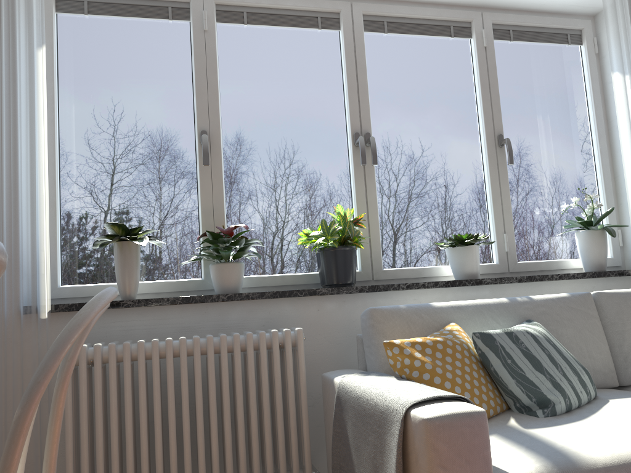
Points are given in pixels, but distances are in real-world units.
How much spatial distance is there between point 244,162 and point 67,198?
809 mm

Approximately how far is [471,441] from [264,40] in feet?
7.16

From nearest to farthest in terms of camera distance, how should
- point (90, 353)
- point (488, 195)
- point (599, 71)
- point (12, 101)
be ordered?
point (90, 353) → point (12, 101) → point (488, 195) → point (599, 71)

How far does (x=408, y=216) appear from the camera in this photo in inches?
111

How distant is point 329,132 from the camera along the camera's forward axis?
9.07ft

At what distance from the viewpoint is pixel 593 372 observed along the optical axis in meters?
2.19

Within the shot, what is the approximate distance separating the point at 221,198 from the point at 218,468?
118 centimetres

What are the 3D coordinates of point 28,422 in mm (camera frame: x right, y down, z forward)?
(-361, 222, 687)

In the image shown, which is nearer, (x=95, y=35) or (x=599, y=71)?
(x=95, y=35)

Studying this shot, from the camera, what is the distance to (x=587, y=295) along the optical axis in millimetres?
2354

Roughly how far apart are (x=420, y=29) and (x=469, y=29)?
0.98 ft

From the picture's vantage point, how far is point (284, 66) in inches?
108

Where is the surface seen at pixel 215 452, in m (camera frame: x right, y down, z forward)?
(-0.37, 0.75, 1.99)

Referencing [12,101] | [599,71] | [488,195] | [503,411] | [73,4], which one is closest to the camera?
[503,411]

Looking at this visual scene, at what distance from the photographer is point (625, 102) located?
283 centimetres

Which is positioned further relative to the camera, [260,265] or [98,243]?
[260,265]

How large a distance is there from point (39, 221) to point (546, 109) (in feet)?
8.74

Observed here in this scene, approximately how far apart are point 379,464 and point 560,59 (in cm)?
269

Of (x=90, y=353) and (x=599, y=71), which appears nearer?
(x=90, y=353)

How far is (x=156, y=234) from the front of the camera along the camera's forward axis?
2.50m

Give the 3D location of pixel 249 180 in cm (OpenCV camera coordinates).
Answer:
(-32, -31, 263)

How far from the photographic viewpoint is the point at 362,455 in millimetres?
1615

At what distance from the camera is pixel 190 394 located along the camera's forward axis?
2.21 meters
